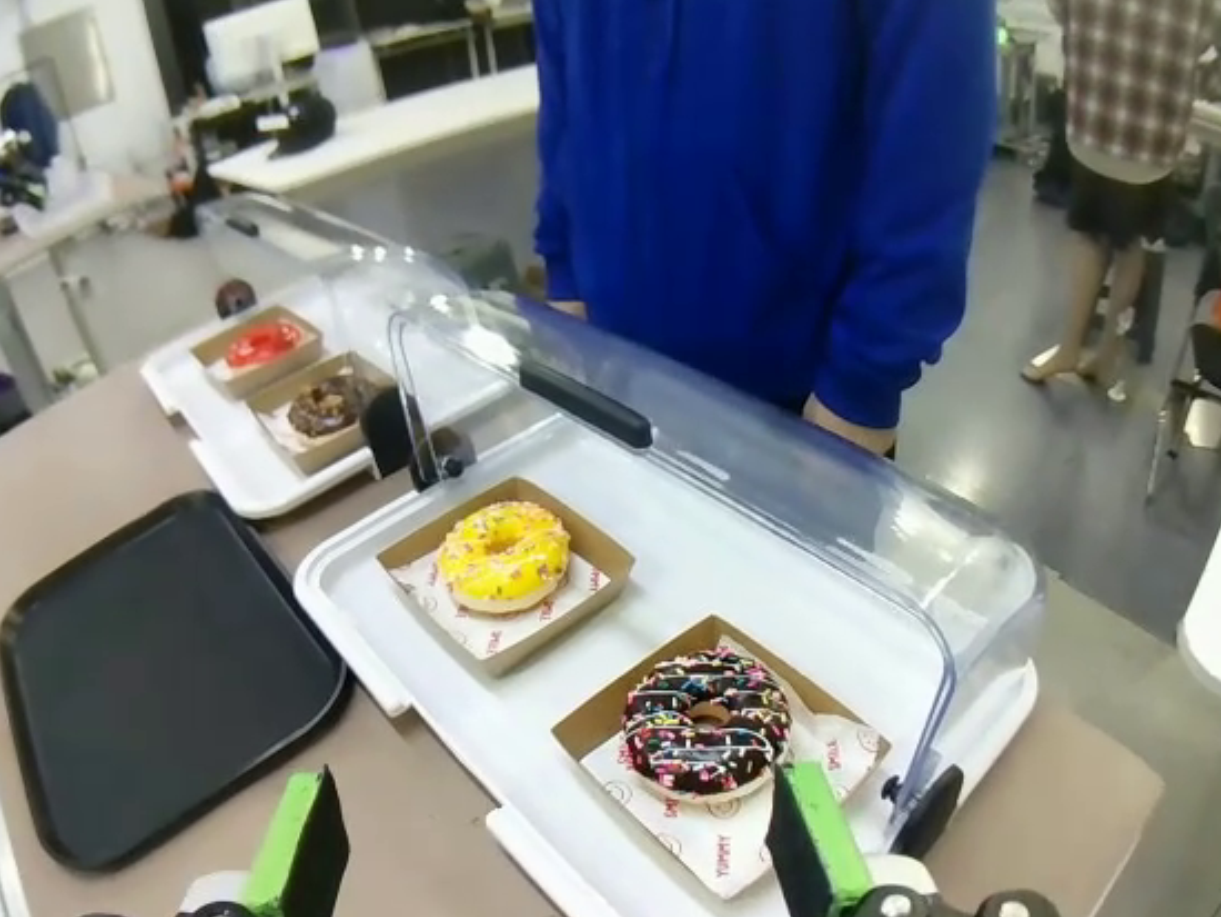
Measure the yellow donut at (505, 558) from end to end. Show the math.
Physical span ≈ 9.2 cm
Opposite edges: (438, 557), (567, 557)
Span in pixels = 567 - 438 = 129 px
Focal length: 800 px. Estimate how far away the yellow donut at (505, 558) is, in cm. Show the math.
Distance from the camera = focal length * physical span / span in pixels = 800 * 9.2 / 129 = 57.1 cm
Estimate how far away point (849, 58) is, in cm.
53.0
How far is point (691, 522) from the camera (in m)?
0.605
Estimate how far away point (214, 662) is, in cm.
54.3
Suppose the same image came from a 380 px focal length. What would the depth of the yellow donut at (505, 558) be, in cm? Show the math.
Distance from the camera = focal length * physical span / span in pixels = 380 * 9.2 / 129 = 27.1 cm
